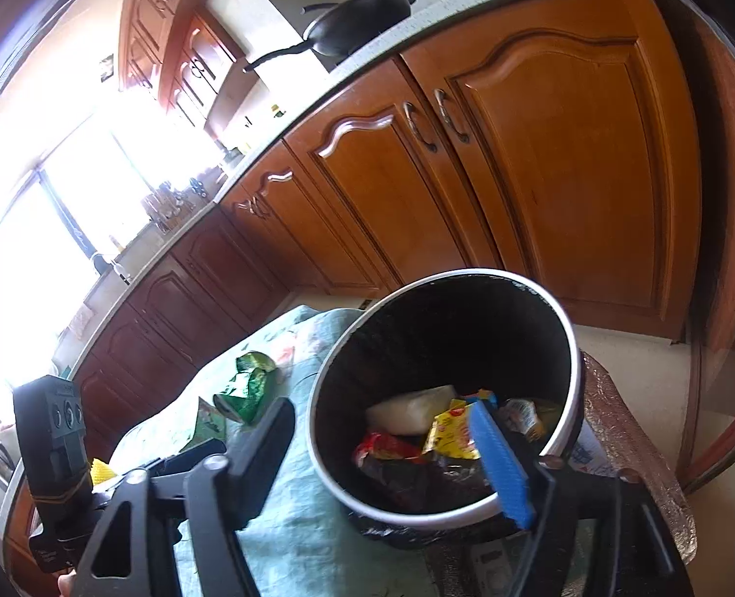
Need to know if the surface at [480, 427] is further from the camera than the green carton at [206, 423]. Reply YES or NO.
NO
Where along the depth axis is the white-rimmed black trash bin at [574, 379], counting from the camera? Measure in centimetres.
12.1 centimetres or so.
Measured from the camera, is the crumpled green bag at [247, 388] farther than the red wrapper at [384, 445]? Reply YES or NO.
YES
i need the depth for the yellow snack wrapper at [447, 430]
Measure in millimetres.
It's 180 millimetres away.
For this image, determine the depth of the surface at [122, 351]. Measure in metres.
1.101 metres, roughly.
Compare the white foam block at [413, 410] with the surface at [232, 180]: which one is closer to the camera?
The white foam block at [413, 410] is the nearer one.
